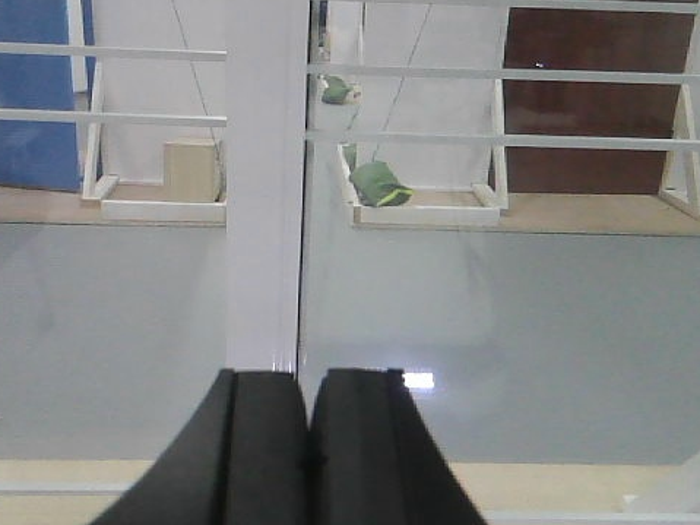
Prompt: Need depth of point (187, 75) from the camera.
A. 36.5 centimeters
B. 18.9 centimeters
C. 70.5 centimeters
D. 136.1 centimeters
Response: C

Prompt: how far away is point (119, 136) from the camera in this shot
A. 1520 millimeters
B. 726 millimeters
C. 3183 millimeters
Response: B

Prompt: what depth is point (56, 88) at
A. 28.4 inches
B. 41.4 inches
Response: A

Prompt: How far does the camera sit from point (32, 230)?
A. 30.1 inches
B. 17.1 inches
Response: A

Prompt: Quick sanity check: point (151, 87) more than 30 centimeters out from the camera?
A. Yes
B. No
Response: A

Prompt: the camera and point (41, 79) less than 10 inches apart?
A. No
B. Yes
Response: A

